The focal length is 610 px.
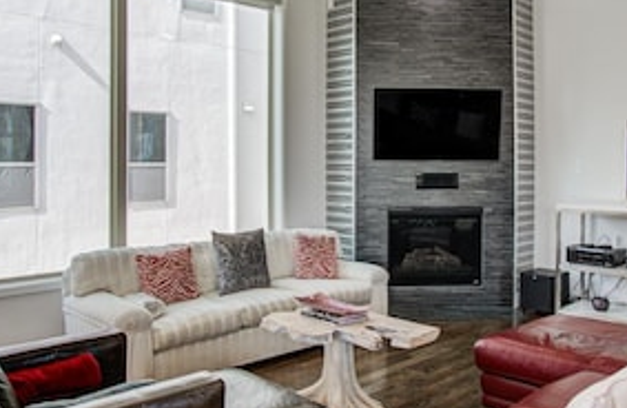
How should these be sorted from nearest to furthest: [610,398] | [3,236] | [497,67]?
1. [610,398]
2. [3,236]
3. [497,67]

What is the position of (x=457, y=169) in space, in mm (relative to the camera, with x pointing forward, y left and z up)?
(5438, -1325, 325)

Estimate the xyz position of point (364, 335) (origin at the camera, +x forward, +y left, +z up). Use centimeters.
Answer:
(304, -26, -63)

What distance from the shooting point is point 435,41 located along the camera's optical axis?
17.6 ft

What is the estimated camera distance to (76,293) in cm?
397

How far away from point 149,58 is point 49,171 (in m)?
1.11

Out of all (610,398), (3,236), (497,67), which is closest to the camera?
(610,398)

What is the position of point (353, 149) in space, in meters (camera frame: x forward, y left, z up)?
(5.50, -0.38, 0.51)

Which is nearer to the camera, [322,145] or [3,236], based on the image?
[3,236]

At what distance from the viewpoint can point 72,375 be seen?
8.19 ft

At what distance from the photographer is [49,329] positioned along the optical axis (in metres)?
4.33

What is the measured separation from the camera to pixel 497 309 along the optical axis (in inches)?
213

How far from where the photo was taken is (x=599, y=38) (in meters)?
5.17

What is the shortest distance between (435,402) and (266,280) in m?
1.63

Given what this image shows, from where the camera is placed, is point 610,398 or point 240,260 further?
point 240,260

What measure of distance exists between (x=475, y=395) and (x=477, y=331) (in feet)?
4.80

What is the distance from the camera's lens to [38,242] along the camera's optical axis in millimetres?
4291

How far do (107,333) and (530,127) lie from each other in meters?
4.28

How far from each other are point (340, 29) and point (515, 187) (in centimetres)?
216

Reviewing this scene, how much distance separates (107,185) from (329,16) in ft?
8.46

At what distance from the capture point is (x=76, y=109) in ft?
14.3

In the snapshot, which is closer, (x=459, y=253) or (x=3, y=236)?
(x=3, y=236)

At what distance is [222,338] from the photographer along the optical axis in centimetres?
397
